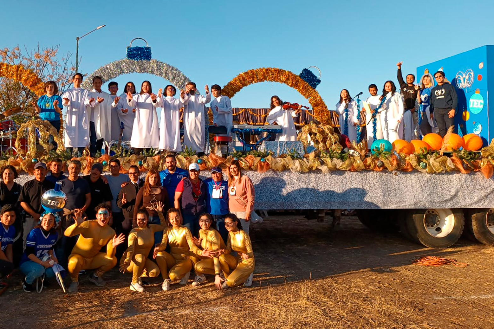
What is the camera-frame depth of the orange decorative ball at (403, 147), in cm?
697.3
